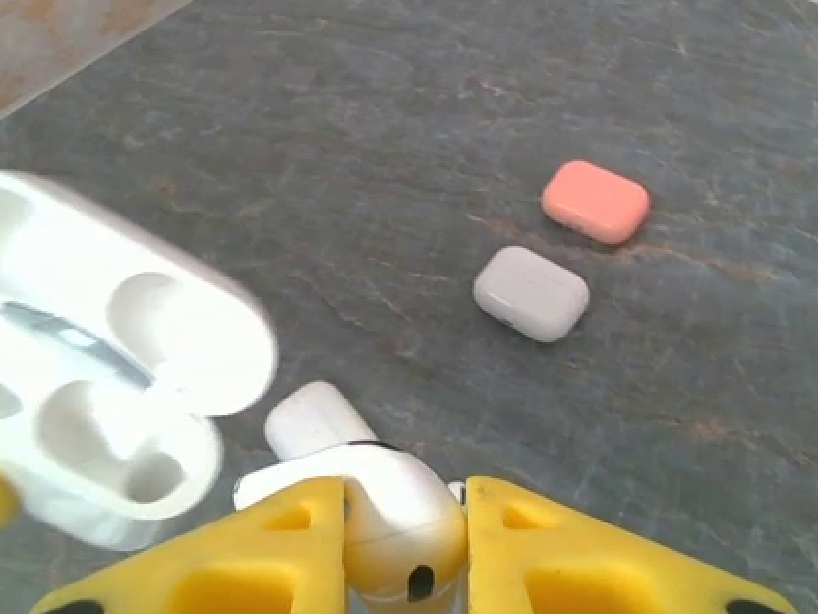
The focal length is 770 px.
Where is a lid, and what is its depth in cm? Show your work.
Pixel: (12, 235)
Endpoints: (80, 329), (136, 227)
Size in pixels = sqrt((136 - 80)^2 + (329 - 227)^2) = 116 px
Physical size ≈ 1.9 cm
Depth = focal length * physical size / size in pixels = 770 * 1.9 / 116 = 12.6 cm
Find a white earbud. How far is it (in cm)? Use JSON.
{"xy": [406, 520], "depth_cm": 8.3}
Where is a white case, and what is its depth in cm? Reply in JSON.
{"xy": [109, 455], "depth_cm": 12.5}
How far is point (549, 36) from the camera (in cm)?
58.5
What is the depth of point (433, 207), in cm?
49.2
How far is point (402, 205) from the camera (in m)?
0.497
